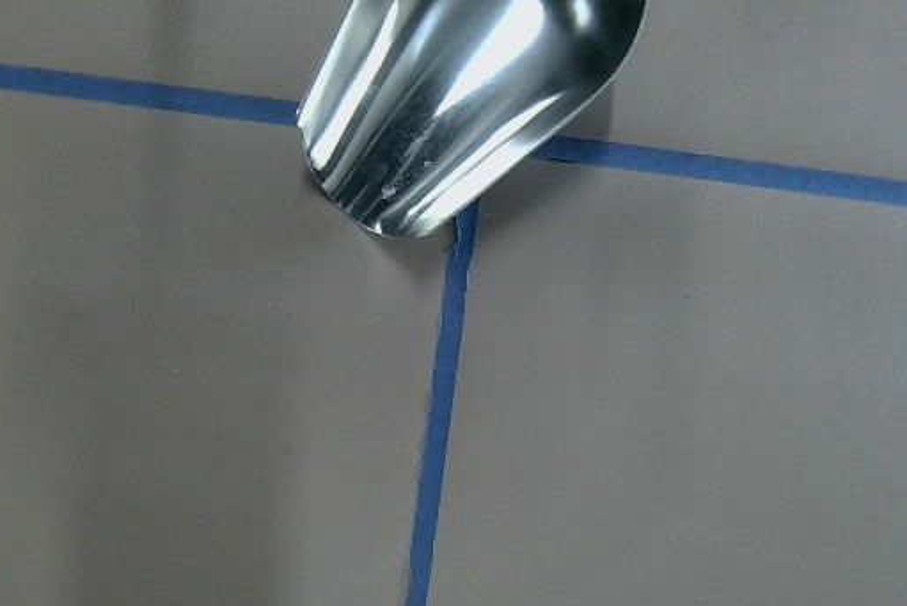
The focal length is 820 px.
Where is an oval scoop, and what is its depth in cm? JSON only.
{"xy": [442, 82], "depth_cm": 31.2}
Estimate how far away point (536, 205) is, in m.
0.337
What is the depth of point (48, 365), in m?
0.340
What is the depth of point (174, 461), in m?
0.344
